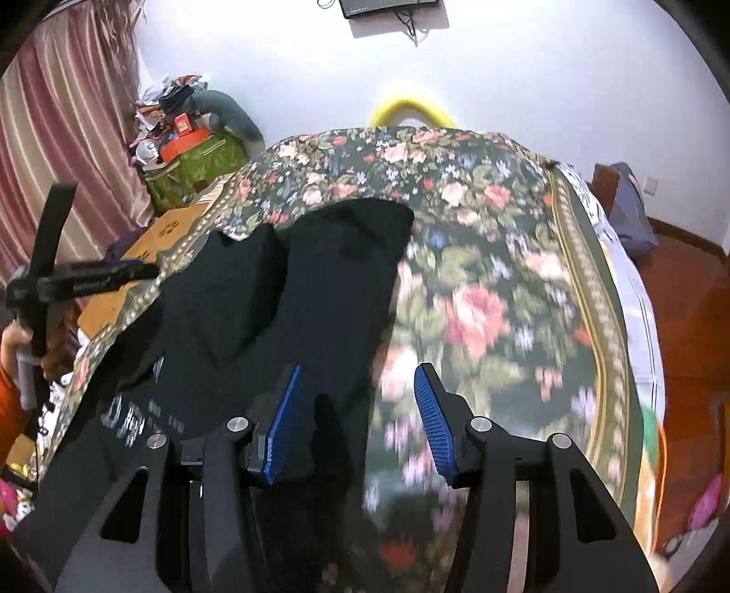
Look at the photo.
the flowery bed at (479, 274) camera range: 8.2 inches.
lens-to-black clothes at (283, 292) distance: 7.9 inches.
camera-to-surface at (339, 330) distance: 6.9 inches.
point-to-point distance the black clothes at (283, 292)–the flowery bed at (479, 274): 6.0 inches.
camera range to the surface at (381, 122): 44.2 inches.
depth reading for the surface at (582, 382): 5.0 inches.
